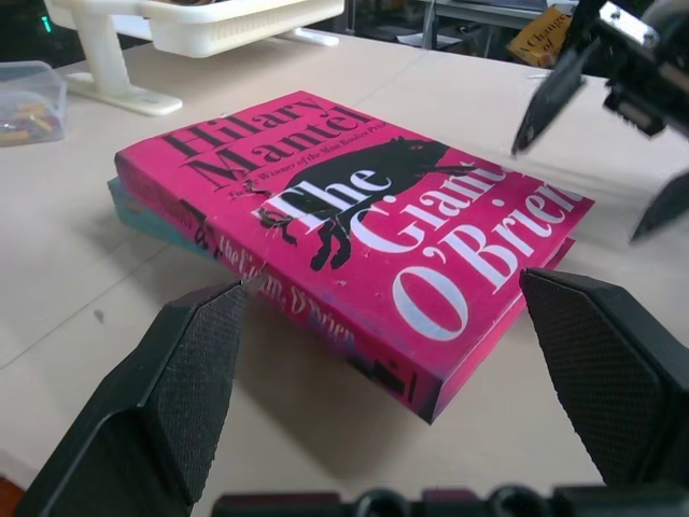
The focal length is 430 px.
I need to know if the book at (355,206) is closer than 40 centimetres to the camera.
=> yes
How far into the scene is the spot at (658,476), counting from the camera, in cm?
=> 6.3 centimetres
Measure the spot at (642,444) to the book at (355,206), straight line. Report lengths in cm.
=> 16.9 centimetres
what is distance of the spot at (477,200) to the camera
Report lengths in cm.
=> 22.6 centimetres
Let me know whether the spot at (595,421) is farther from the camera than 20 centimetres.
=> no
